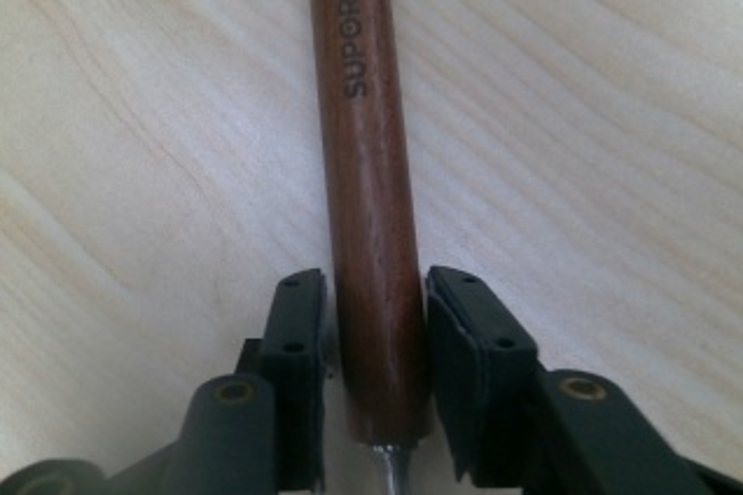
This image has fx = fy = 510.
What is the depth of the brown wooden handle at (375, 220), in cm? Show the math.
Physical span ≈ 1.4 cm
Opposite edges: (329, 224), (411, 217)
Span in pixels = √((411 - 329)² + (224 - 217)²) = 82 px
Depth = focal length × physical span / span in pixels = 510 × 1.4 / 82 = 8.7 cm
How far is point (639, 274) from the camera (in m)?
0.11
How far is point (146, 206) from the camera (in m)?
0.12
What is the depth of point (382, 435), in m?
0.08
